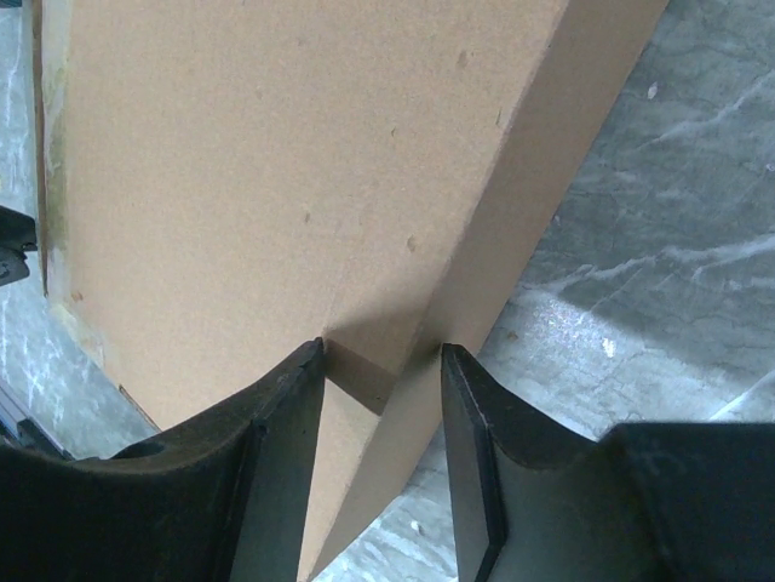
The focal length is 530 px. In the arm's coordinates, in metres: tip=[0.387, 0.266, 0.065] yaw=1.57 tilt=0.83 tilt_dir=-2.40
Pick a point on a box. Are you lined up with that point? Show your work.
Box: pixel (311, 157)
Spot straight below the gripper: (385, 354)
Error right in the image ≈ -0.014 m
Error up in the image ≈ 0.054 m
Image right, in the arm's axes = (cos(yaw), sin(yaw)) = (cos(1.57), sin(1.57)) = (0.001, 1.000)
Image up, in the arm's axes = (-sin(yaw), cos(yaw)) = (-1.000, 0.001)
Move = error right × image right + error up × image up = -0.014 × (0.001, 1.000) + 0.054 × (-1.000, 0.001) = (-0.054, -0.014) m
Goal = tip + move = (0.387, 0.266) + (-0.054, -0.014) = (0.333, 0.252) m
Length of the move = √((-0.054)² + (-0.014)²) = 0.056 m
Lined up (within 0.02 m)? 0.056 ≥ 0.02, so no
